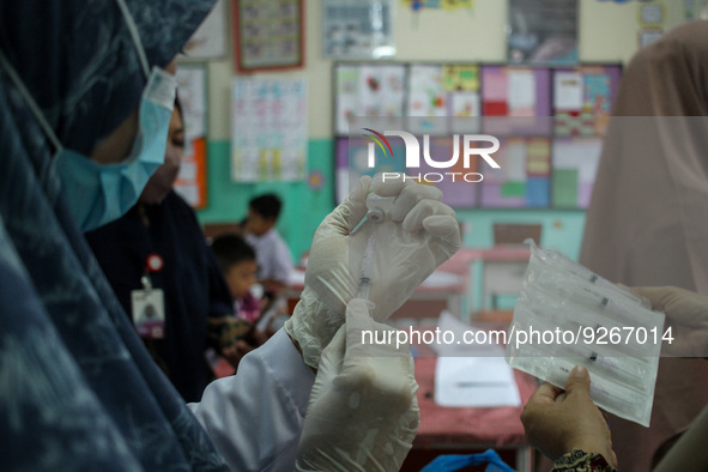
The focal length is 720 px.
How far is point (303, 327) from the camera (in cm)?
89.1
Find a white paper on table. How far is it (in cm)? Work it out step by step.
Position in the image: (472, 371)
Edge pixels: (437, 321), (502, 405)
Apparent span = √((502 - 437)² + (405 - 321)²) = 106 px
Actual span ≈ 22.0 cm
Distance from the camera = focal length × actual span / apparent span = 720 × 22.0 / 106 = 149.4 cm
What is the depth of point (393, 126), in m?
0.85
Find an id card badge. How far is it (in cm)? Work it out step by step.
Position in the image: (149, 313)
Edge pixels: (145, 290), (152, 338)
Apparent span = √((152 - 145)² + (338 - 290)²) = 49 px
Actual span ≈ 9.5 cm
Distance from the camera = focal length × actual span / apparent span = 720 × 9.5 / 49 = 139.6 cm
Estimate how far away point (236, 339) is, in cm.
157.4
